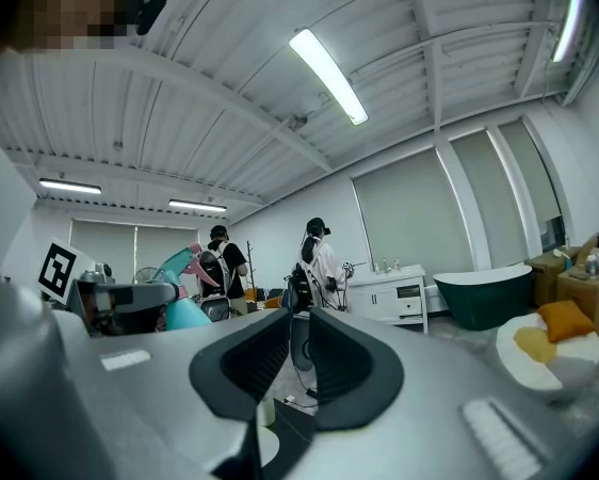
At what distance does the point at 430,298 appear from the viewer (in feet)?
5.922

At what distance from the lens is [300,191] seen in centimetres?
350.7

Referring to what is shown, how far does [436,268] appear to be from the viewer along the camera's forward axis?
6.445 ft

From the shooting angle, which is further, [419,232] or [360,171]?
[360,171]

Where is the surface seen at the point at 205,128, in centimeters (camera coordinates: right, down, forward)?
(-121.7, -140.7, 161.4)

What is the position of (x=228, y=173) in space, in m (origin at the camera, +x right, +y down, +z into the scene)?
(-1.308, -1.211, 2.674)

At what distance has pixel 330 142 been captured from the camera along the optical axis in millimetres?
2311

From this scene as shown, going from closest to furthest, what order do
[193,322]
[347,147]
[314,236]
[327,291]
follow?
[193,322]
[327,291]
[314,236]
[347,147]

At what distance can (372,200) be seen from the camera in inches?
102.62

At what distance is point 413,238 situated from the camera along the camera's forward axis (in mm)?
2194

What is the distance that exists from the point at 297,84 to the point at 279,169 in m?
1.670

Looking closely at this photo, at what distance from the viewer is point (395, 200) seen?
7.732ft

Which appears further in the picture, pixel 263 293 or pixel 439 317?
pixel 263 293

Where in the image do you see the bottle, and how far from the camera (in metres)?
(182, 309), 0.151 metres

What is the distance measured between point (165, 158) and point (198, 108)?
3.837 feet

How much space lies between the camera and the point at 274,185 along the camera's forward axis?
3.471 m

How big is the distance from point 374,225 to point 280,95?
7.674 ft

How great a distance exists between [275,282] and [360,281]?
227.2cm
